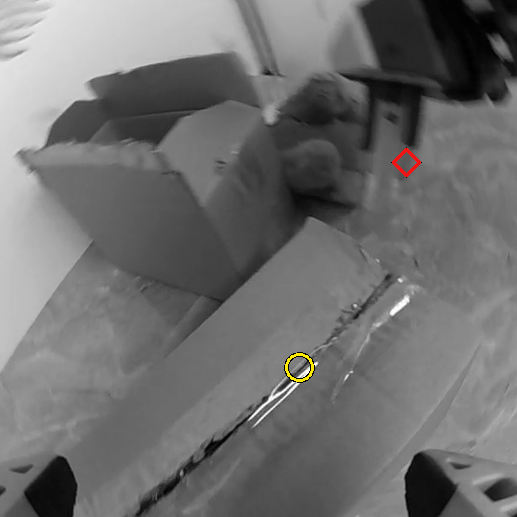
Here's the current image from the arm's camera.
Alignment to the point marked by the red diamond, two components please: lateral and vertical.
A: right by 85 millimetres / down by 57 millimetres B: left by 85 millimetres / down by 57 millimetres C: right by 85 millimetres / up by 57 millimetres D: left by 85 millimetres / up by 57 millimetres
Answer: C
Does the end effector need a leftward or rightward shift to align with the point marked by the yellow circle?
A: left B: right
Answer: B
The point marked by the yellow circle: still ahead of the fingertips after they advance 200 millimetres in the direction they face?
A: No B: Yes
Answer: A
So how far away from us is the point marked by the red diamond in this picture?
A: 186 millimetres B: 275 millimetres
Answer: A
